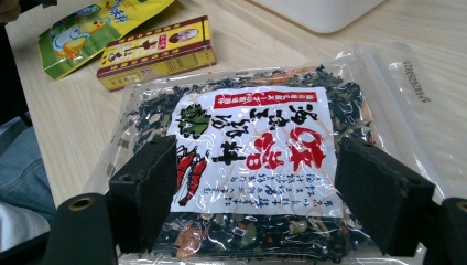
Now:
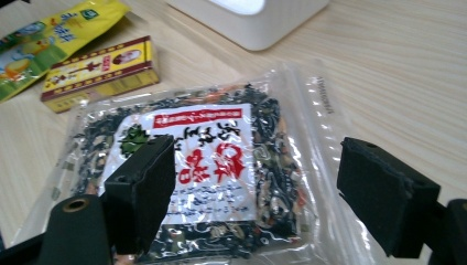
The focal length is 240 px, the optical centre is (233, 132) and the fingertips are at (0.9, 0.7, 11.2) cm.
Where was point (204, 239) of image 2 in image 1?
[280, 234]
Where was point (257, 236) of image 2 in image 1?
[346, 237]
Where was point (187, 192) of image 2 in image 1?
[258, 179]
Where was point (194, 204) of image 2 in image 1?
[266, 193]
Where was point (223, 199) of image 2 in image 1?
[301, 190]
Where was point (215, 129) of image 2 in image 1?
[287, 112]
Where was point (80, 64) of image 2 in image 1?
[136, 42]
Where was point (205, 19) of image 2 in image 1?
[265, 1]
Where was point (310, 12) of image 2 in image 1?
out of view
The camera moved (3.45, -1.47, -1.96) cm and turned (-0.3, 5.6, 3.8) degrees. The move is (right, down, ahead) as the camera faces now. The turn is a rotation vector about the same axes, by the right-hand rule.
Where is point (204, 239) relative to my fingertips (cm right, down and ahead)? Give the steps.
In image 1: (280, 234)
Lens distortion: small
Corrected for the turn = (280, 234) rotated by (0.3, -5.6, -3.8) degrees = (262, 228)
Disparity in x = 262 - 204 = 58 px
Pixels from centre = 262 - 233 = 29 px
Depth = (focal length * move right - pixels from centre * move ahead) / disparity = (240 * 3.45 - 29 * (-1.96)) / 58 = (828 - (-56.84)) / 58 = 884.84 / 58 = 15.3 cm
Right of the camera = (x - centre x) * depth / focal length = (204 - 233) * 15.3 / 240 = -1.8 cm
Down from the camera = (y - centre y) * depth / focal length = (239 - 132) * 15.3 / 240 = 6.8 cm
Offset = (right, down, depth) - fingertips = (-1.8, 6.8, 15.3) - (0.9, 0.7, 11.2) = (-2.7, 6.1, 4.1) cm
Is that point where the fingertips would close? no
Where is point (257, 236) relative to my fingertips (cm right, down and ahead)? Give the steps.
In image 1: (346, 237)
Lens distortion: small
Corrected for the turn = (346, 237) rotated by (0.3, -5.6, -3.8) degrees = (325, 225)
Disparity in x = 325 - 257 = 68 px
Pixels from centre = 325 - 233 = 92 px
Depth = (focal length * move right - pixels from centre * move ahead) / disparity = (240 * 3.45 - 92 * (-1.96)) / 68 = (828 - (-180.32)) / 68 = 1008.32 / 68 = 14.8 cm
Right of the camera = (x - centre x) * depth / focal length = (257 - 233) * 14.8 / 240 = 1.5 cm
Down from the camera = (y - centre y) * depth / focal length = (236 - 132) * 14.8 / 240 = 6.4 cm
Offset = (right, down, depth) - fingertips = (1.5, 6.4, 14.8) - (0.9, 0.7, 11.2) = (0.6, 5.7, 3.6) cm
Is that point where the fingertips would close? no
